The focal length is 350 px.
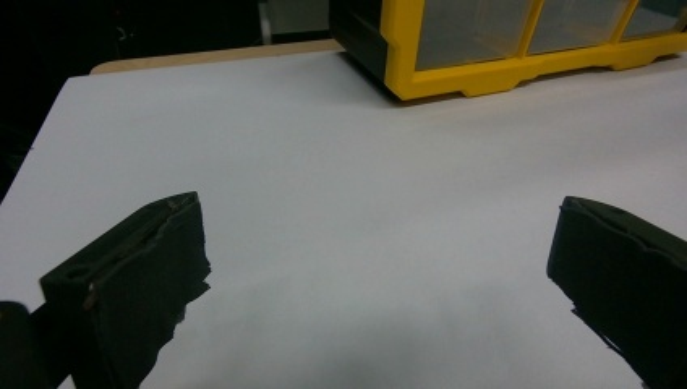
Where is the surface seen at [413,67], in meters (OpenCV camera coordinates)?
(0.055, -0.099, 0.273)

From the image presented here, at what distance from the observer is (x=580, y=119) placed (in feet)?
0.95

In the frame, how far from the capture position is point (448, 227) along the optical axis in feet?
0.63

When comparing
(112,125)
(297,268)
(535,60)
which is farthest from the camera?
(535,60)

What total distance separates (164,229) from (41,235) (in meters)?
0.16

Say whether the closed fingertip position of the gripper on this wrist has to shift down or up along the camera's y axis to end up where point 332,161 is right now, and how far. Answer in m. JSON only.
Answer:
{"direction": "up", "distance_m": 0.030}

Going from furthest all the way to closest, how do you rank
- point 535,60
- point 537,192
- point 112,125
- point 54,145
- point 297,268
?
point 535,60 > point 112,125 > point 54,145 > point 537,192 > point 297,268

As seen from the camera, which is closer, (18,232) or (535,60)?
(18,232)

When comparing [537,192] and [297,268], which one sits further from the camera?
[537,192]

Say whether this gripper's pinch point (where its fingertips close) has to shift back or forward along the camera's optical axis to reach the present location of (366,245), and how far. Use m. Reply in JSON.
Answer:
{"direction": "forward", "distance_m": 0.067}

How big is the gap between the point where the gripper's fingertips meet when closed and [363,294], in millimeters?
59

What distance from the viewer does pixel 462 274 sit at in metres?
0.17

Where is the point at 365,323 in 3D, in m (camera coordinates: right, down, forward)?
(0.009, 0.054, 0.149)

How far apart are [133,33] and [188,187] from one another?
129.9cm

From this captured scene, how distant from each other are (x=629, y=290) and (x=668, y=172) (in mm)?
235

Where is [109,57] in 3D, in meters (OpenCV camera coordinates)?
(-0.783, -0.459, 1.166)

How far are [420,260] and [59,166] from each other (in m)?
0.23

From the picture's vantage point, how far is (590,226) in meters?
0.08

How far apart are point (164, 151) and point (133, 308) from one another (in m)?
0.20

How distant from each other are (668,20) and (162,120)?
0.51m

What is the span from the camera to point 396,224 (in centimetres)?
19.3

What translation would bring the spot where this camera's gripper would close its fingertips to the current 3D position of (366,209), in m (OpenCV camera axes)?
(0.004, 0.001, 0.088)

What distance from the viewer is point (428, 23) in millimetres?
269

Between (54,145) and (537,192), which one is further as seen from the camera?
(54,145)

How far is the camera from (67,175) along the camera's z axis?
0.715 feet

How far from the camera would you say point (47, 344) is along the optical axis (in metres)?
0.06

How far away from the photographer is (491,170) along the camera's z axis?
23.2 centimetres
